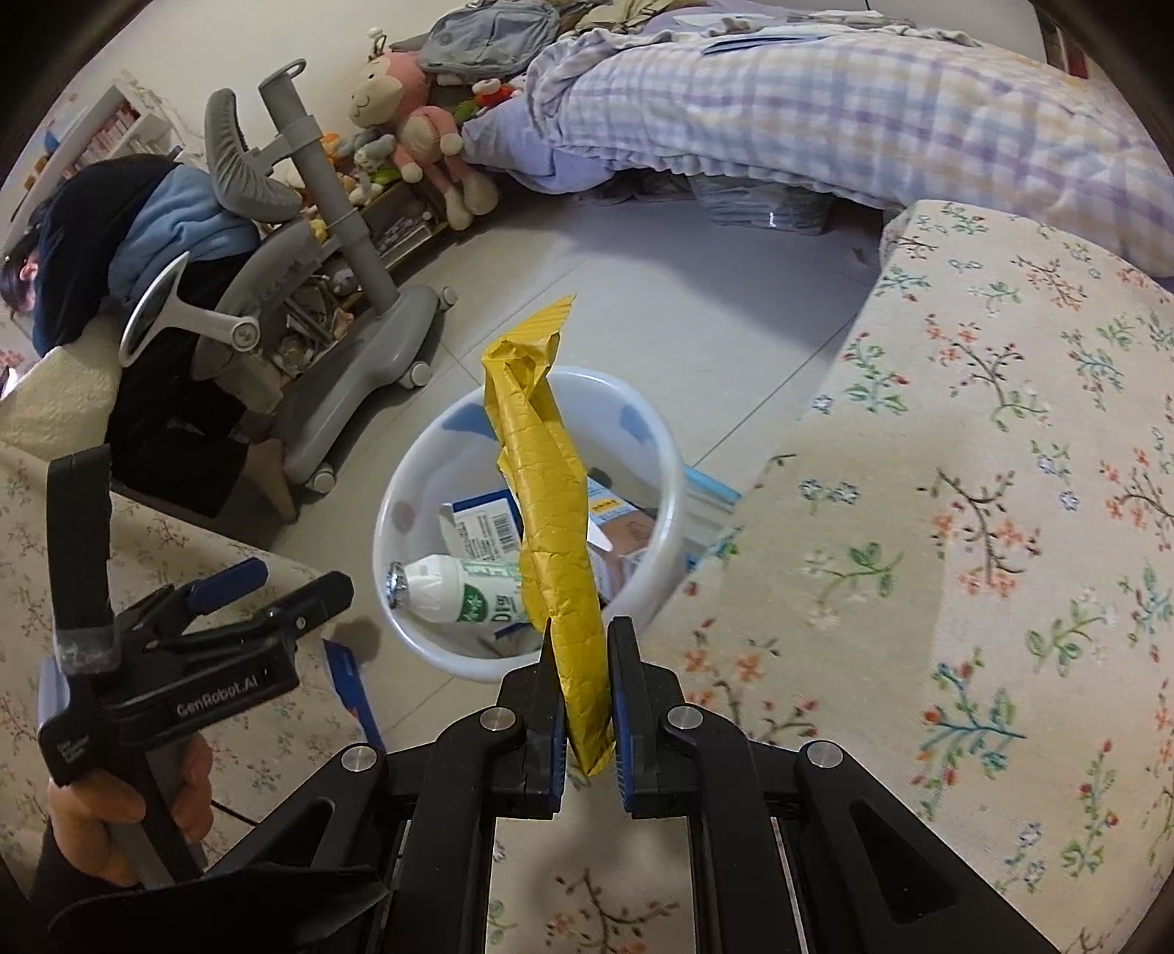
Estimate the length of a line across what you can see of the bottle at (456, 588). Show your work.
Actual span ≈ 3.4 cm
Opposite edges: (456, 558), (456, 621)
Span in pixels = 621 − 558 = 63 px
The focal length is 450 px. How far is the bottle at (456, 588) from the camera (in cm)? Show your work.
Distance = focal length × actual span ÷ span in pixels = 450 × 3.4 ÷ 63 = 24.3 cm
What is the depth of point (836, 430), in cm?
17.0
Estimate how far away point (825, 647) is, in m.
0.133
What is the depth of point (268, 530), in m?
0.950
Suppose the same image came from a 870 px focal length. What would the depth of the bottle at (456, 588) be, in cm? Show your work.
Distance = focal length × actual span ÷ span in pixels = 870 × 3.4 ÷ 63 = 47.0 cm
